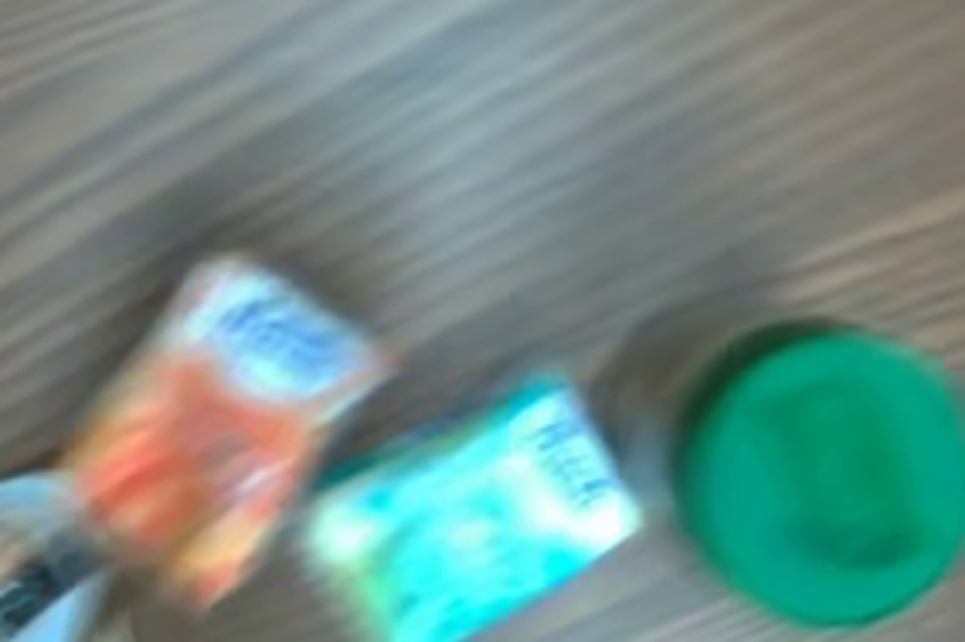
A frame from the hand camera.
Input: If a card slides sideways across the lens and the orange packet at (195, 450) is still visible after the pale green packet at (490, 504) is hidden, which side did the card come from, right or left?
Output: right
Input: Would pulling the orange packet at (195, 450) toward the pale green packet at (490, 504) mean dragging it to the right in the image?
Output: yes
